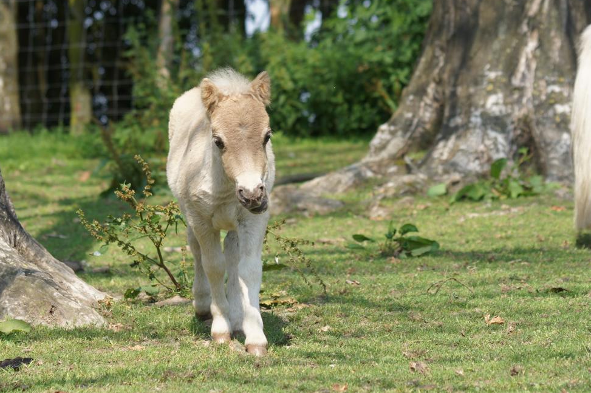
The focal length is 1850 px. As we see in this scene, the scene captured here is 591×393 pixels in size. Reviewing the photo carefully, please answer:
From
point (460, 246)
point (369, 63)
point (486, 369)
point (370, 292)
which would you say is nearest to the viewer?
point (486, 369)

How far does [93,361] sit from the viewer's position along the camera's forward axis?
919cm

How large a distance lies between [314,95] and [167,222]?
779 inches

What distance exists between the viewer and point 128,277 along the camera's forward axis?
45.3 feet

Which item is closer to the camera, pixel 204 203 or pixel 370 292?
pixel 204 203

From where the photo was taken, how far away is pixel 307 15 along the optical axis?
36322 mm

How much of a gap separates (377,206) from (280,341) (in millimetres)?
9226

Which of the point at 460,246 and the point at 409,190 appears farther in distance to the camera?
the point at 409,190

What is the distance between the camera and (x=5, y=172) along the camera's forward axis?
1039 inches

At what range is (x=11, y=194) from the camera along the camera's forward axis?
903 inches

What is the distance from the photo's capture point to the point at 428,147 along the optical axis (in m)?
21.7

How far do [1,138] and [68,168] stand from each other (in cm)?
459

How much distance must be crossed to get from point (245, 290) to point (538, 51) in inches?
442

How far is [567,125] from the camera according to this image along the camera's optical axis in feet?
64.9

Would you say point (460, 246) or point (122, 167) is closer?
point (460, 246)

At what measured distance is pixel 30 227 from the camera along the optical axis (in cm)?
1856

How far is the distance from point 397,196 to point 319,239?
3039 mm

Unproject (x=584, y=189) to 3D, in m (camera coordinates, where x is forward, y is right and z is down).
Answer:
(14.23, 2.22, -0.06)

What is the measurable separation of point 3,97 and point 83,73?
390 centimetres

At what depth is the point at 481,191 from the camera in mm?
19087

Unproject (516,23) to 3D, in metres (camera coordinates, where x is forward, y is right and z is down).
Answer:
(20.42, 2.44, -1.91)

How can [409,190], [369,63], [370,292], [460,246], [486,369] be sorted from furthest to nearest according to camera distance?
[369,63], [409,190], [460,246], [370,292], [486,369]

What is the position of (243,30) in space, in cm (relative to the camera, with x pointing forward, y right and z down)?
(4312, -122, -389)
